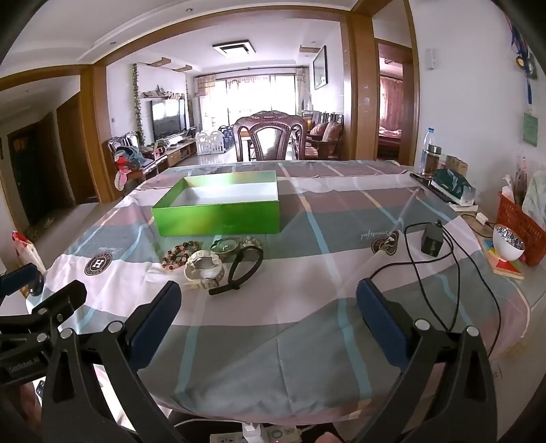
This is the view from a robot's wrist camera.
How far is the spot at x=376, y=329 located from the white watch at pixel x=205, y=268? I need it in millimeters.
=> Estimated: 298 mm.
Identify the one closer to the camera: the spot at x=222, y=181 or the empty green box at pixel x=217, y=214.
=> Closer: the empty green box at pixel x=217, y=214
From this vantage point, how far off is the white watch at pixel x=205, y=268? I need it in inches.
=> Approximately 13.0 in.
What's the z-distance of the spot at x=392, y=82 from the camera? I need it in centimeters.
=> That's 392.3 cm.
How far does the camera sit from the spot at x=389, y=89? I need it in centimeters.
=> Somewhere near 406.5 cm.
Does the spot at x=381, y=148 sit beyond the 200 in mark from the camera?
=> no
